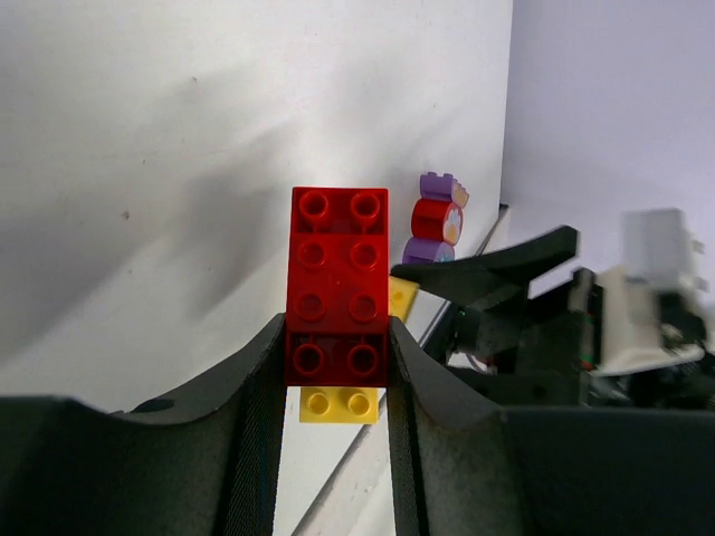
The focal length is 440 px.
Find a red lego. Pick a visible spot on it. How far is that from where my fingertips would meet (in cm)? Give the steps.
Where the fingertips would meet: pixel (338, 322), depth ~ 14.9 cm
Red lego: pixel (336, 309), depth ~ 13.2 cm
Ahead = object depth - fingertip depth = 13.2 - 14.9 = -1.7 cm
Right of the fingertips ~ 0.0 cm
Down from the fingertips ~ -0.6 cm
Straight-line distance = sqrt(ahead**2 + right**2 + down**2) = sqrt((-1.7)**2 + 0.0**2 + (-0.6)**2) = 1.8 cm
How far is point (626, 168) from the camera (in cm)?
63.3
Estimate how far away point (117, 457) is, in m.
0.046
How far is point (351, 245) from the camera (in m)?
0.135
